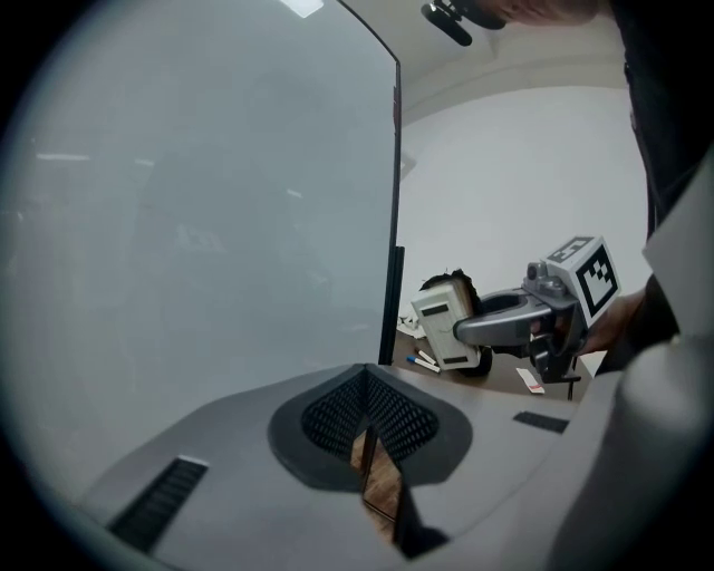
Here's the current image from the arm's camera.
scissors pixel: Scissors not found
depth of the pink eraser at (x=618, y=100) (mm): No pink eraser in view
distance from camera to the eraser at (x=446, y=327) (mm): 173
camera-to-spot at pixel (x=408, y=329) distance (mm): 906
